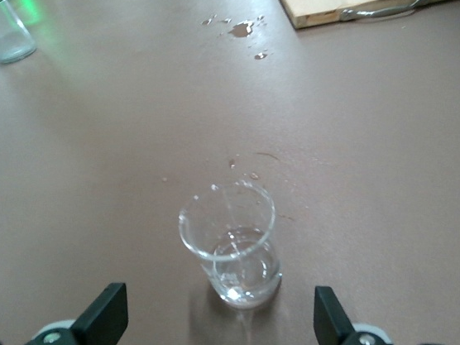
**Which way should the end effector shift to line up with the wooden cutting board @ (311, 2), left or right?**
right

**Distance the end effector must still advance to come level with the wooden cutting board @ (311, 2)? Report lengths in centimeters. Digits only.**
31.7

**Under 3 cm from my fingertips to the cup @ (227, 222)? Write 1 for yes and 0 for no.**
0

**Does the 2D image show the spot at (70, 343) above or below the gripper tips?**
below

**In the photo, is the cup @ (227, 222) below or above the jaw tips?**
above

